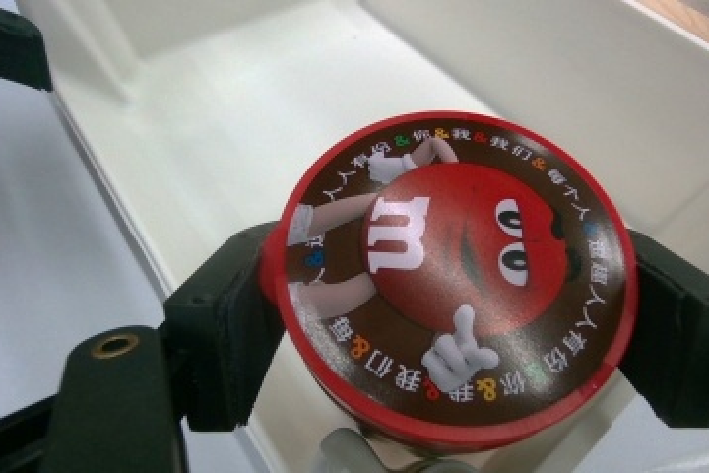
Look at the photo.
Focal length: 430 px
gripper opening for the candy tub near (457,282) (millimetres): 64
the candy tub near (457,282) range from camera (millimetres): 73
